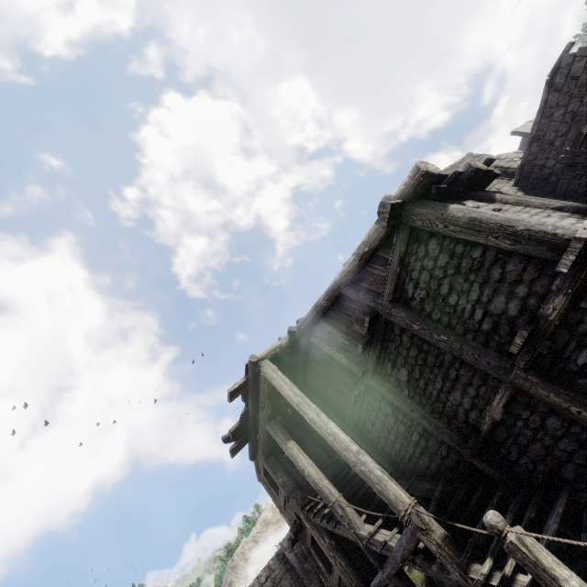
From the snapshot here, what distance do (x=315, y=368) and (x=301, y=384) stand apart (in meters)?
1.33

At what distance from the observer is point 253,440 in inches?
428

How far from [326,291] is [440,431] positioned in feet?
14.9

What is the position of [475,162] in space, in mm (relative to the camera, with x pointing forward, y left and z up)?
(7270, -4509, 3237)

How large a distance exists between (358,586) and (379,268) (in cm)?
866

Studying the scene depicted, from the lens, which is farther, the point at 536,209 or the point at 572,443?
the point at 536,209

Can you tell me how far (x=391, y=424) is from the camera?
829 centimetres

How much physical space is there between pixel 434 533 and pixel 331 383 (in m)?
5.05

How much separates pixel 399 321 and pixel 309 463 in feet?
16.5

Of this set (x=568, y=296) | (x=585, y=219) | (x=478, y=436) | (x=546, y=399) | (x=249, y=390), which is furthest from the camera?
(x=249, y=390)

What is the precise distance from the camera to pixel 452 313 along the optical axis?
19.8ft

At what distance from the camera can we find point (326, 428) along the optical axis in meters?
7.06

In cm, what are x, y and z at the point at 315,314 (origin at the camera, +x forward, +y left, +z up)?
(941, -69, -66)

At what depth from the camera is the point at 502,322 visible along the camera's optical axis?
5305 millimetres

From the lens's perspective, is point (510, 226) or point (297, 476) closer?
point (510, 226)

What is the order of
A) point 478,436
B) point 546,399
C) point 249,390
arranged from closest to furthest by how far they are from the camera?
point 546,399, point 478,436, point 249,390

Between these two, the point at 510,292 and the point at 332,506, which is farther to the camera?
the point at 332,506

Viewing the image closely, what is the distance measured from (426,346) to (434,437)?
2492mm

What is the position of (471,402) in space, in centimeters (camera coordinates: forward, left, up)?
(625, -380, -231)

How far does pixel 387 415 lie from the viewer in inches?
330

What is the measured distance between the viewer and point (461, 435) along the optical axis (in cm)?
668

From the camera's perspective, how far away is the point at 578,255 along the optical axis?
4.02 m

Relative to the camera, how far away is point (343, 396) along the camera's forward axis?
31.9 feet
